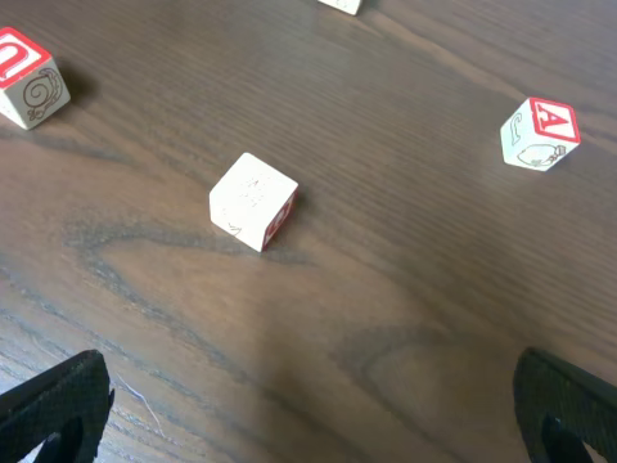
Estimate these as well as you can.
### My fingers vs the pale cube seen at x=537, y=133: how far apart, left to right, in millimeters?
About 133 mm right, I think.

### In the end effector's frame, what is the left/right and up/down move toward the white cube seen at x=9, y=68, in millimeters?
It's 140 mm left and 59 mm up in the gripper's frame.

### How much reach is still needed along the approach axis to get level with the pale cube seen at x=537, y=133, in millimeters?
That'd be 170 mm.

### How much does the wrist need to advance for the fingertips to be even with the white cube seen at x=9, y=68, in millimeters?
It's 135 mm.

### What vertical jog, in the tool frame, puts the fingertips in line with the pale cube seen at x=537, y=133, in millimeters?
The up/down move of the end effector in its own frame that lines it up with the pale cube seen at x=537, y=133 is 23 mm up.

